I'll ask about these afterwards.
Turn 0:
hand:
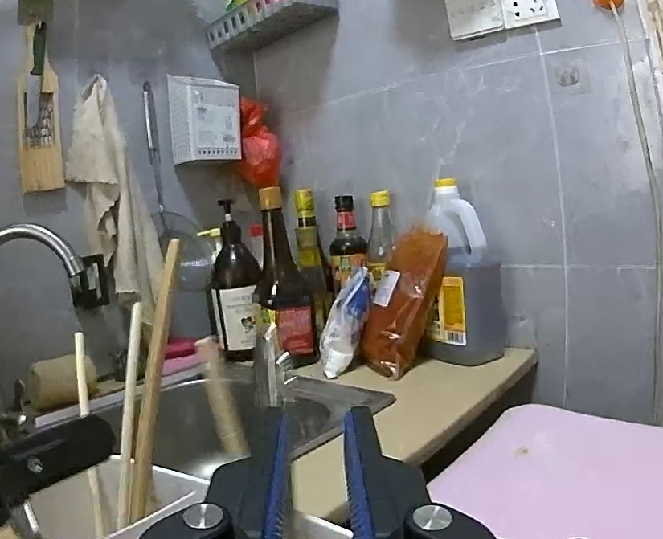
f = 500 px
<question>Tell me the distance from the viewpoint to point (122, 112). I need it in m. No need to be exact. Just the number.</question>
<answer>0.75</answer>
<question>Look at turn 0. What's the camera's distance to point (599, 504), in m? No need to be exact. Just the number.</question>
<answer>0.29</answer>
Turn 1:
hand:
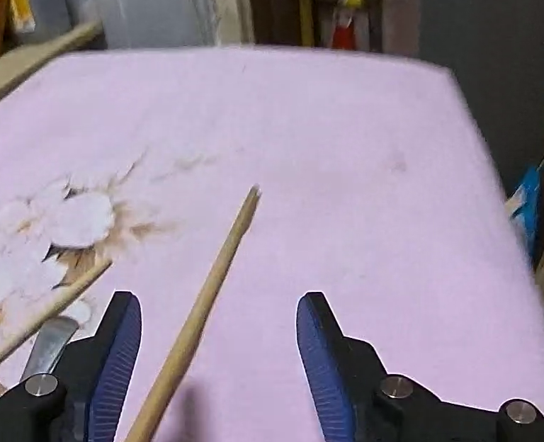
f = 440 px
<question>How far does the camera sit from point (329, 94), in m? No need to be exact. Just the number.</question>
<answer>0.34</answer>
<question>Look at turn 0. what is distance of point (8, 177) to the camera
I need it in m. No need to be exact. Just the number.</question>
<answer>0.61</answer>
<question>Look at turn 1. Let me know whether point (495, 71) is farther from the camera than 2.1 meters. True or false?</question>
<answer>false</answer>
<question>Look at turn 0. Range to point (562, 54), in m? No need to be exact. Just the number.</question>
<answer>0.57</answer>
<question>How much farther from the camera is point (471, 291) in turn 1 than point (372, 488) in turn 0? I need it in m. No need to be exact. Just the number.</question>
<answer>0.10</answer>
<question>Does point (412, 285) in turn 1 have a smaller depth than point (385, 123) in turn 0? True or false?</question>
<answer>true</answer>
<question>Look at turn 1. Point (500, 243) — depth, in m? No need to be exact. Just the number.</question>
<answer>0.20</answer>
